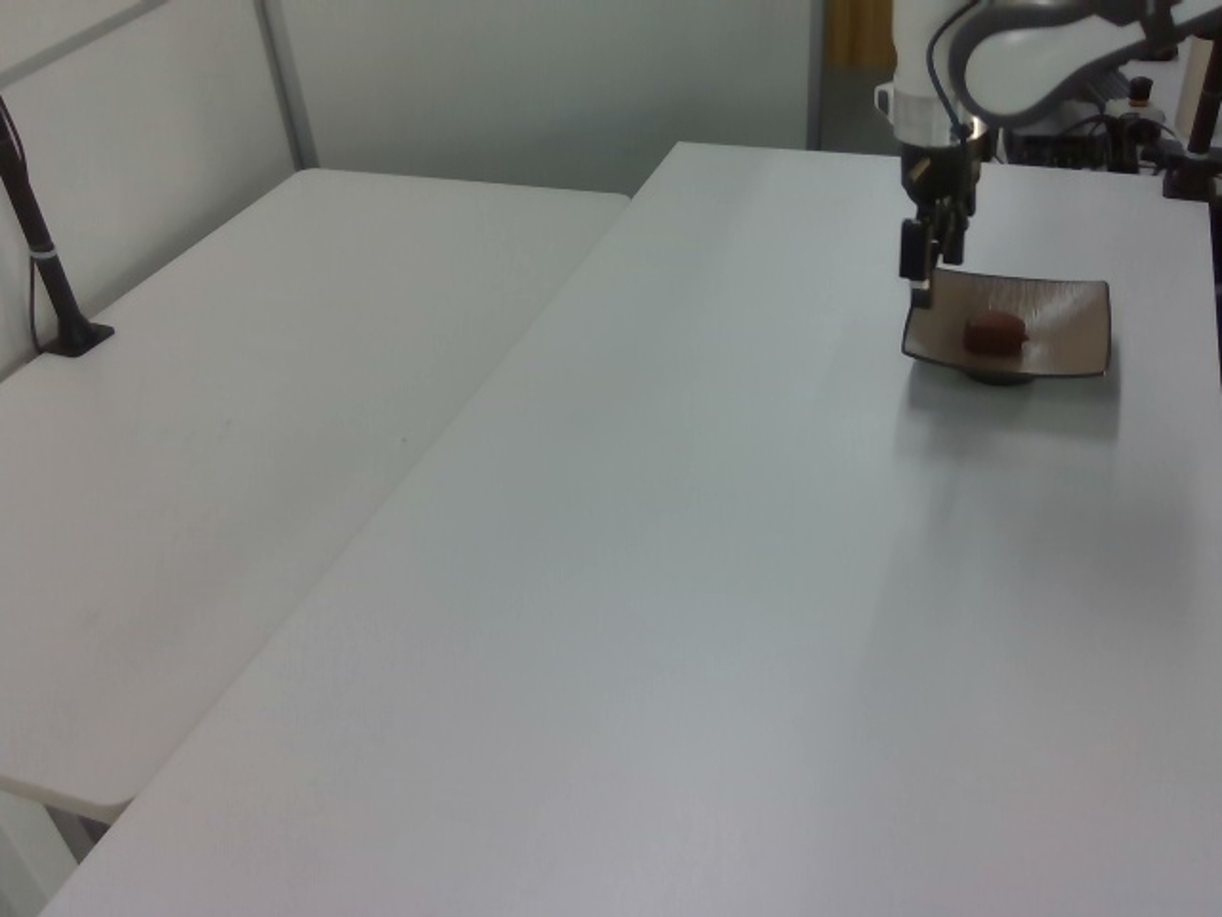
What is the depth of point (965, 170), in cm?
110.5
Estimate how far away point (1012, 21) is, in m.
0.913
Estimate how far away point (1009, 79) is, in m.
0.924
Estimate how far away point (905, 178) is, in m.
1.133
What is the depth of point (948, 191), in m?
1.114
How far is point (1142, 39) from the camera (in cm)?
88.1
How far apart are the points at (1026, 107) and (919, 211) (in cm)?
20.5
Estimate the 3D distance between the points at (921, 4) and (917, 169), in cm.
15.7
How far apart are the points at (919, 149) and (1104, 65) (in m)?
0.228
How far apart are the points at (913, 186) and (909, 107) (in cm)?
8.2
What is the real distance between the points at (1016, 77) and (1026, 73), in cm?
0.7
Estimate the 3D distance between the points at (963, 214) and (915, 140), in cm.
12.7
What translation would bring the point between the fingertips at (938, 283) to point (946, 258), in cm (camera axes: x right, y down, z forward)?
1.6, -3.1, 2.8
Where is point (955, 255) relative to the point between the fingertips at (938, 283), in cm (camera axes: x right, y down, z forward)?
2.4, -3.3, 1.9
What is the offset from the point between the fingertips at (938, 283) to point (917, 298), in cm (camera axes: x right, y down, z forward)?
-3.3, 2.2, -4.1
